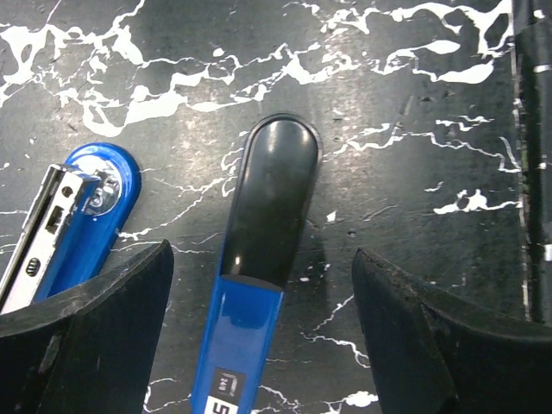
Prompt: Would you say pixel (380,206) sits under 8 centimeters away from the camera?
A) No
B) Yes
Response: A

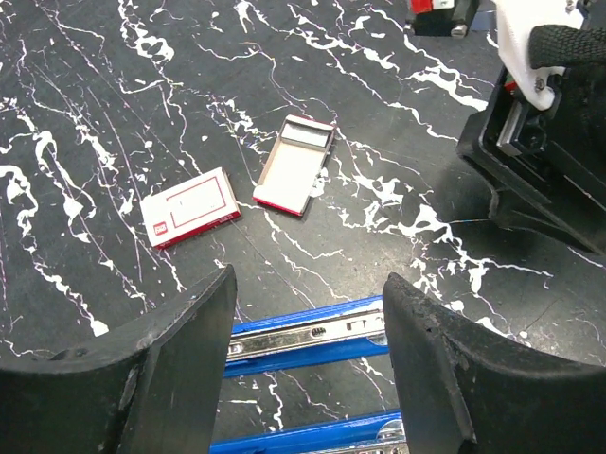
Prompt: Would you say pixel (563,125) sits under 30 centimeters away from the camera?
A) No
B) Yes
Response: B

